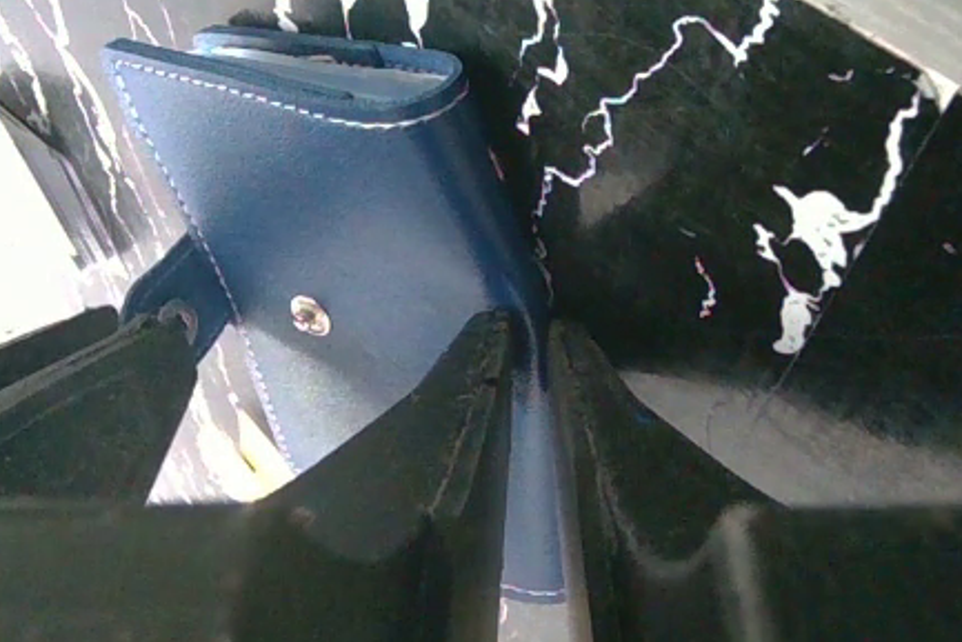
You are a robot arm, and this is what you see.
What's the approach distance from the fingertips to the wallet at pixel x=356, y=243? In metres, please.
0.011 metres
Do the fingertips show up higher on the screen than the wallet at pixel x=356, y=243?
no
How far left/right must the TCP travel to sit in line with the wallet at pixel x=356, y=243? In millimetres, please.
left by 27 millimetres
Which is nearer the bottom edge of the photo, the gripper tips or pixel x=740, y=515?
pixel x=740, y=515
